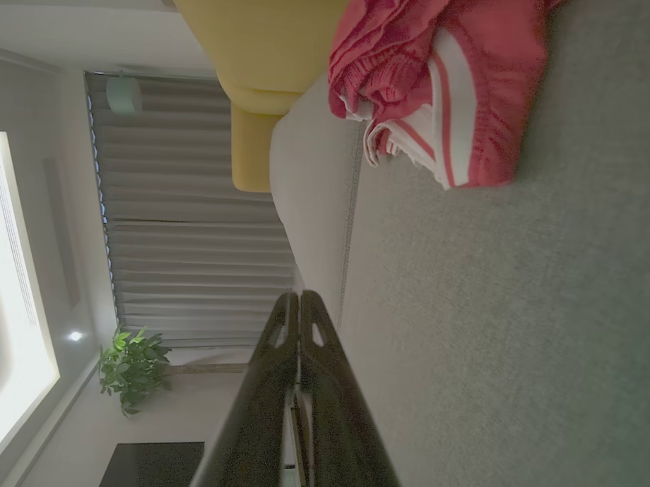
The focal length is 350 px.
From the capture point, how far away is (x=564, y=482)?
0.403 feet

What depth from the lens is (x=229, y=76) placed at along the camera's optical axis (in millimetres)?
1246

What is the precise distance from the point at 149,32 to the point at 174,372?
114.02 inches

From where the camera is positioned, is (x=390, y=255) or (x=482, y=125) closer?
(x=482, y=125)

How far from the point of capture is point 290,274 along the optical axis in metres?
3.941

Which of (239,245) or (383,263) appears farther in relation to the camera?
(239,245)

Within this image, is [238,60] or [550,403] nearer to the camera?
[550,403]

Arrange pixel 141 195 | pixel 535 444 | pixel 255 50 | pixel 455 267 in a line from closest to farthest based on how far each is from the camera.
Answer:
pixel 535 444 → pixel 455 267 → pixel 255 50 → pixel 141 195

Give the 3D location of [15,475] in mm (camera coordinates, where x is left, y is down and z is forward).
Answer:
(2192, 1637, 2077)

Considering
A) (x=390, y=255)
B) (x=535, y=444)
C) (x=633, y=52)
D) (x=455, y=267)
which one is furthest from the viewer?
(x=390, y=255)

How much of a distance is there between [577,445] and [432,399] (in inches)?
3.48

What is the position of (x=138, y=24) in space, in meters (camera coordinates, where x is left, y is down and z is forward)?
(0.920, -1.086, 1.719)

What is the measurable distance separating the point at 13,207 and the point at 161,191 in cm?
131.8

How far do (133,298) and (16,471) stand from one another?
1935 millimetres

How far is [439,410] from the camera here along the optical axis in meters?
0.195

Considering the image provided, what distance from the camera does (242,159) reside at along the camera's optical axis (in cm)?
272.8

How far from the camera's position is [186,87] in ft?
10.934

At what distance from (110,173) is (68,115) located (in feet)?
2.039

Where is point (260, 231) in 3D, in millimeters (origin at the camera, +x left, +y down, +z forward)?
(707, -132, 3778)

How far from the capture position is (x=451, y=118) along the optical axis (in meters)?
0.161

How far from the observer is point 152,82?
3.282 meters

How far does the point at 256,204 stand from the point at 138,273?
1543 mm

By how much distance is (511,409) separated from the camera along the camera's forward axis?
0.485 feet
